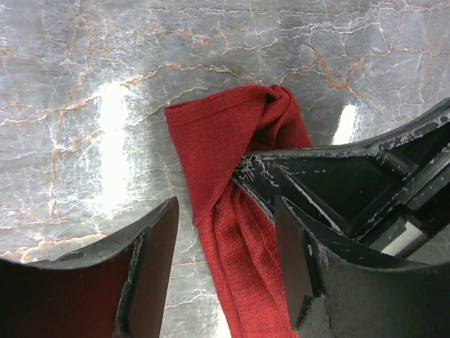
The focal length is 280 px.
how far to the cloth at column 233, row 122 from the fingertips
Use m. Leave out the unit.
0.045
